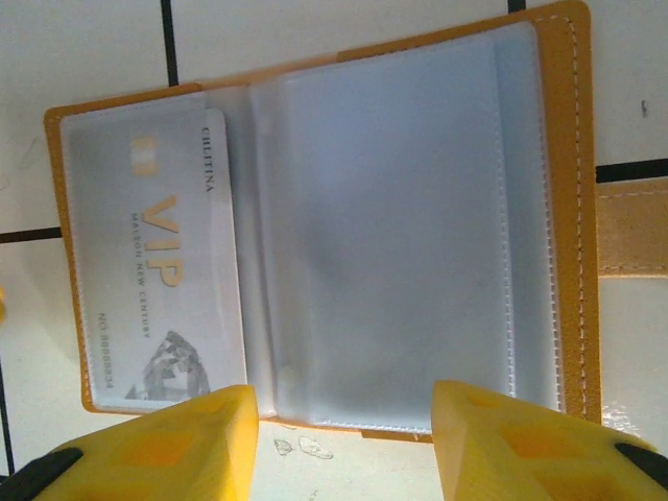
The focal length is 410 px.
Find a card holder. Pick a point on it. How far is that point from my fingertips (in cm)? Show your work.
Where the fingertips would meet: pixel (342, 407), depth: about 9.3 cm
Card holder: pixel (349, 302), depth: about 11.3 cm
Ahead = object depth - fingertip depth = 11.3 - 9.3 = 2.0 cm
Right of the fingertips: about 0.2 cm
Down from the fingertips: about -2.2 cm
Straight-line distance = sqrt(ahead^2 + right^2 + down^2) = sqrt(2.0^2 + 0.2^2 + (-2.2)^2) = 3.0 cm
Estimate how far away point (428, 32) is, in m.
0.104
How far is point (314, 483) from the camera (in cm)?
12.5
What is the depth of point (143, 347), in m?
0.138
